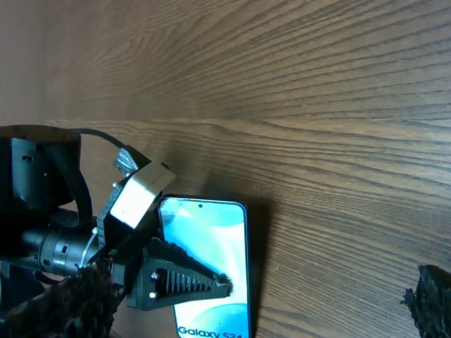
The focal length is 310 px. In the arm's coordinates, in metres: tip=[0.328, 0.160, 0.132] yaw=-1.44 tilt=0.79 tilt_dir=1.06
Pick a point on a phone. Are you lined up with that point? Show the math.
Phone: at (203, 223)
Spot straight below the gripper: (403, 221)
Gap right in the picture ≈ -0.145 m
Gap up in the picture ≈ -0.011 m
Picture right, in the arm's axes = (cos(yaw), sin(yaw)) = (cos(-1.44), sin(-1.44)) = (0.130, -0.991)
Picture up, in the arm's axes = (-sin(yaw), cos(yaw)) = (0.991, 0.130)
Move = gap right × picture right + gap up × picture up = -0.145 × (0.130, -0.991) + (-0.011) × (0.991, 0.130) = (-0.030, 0.142) m
New position = tip + move = (0.328, 0.160) + (-0.030, 0.142) = (0.298, 0.302) m
Length of the move = √((-0.030)² + 0.142²) = 0.145 m
Lined up (within 0.02 m)? 0.145 ≥ 0.02, so no
